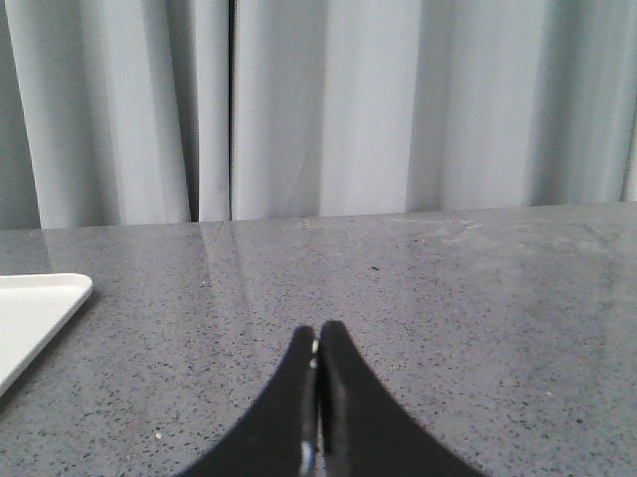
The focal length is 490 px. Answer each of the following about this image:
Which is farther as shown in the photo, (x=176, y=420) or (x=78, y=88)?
(x=78, y=88)

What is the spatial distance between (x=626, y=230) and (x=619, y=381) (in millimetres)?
335

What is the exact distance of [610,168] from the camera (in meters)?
0.680

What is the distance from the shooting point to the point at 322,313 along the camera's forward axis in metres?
0.390

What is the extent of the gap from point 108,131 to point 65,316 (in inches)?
13.16

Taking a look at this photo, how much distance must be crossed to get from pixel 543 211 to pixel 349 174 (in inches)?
10.24

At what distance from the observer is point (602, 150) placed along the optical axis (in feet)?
2.218

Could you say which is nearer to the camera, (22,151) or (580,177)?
(22,151)

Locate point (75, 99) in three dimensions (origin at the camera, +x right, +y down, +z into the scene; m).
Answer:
(-0.300, -0.159, 0.618)

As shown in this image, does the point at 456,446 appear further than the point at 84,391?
No

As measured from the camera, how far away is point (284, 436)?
0.070 meters

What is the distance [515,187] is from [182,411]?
55.6cm

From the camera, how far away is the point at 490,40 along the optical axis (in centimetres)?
63.9

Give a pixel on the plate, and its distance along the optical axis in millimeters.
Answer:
(30, 309), 403 millimeters

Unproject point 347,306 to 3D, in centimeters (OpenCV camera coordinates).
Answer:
(2.7, 6.5, 40.0)

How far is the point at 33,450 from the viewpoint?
25.5cm

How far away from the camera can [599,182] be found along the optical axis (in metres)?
0.689

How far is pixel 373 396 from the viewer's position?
0.081 m
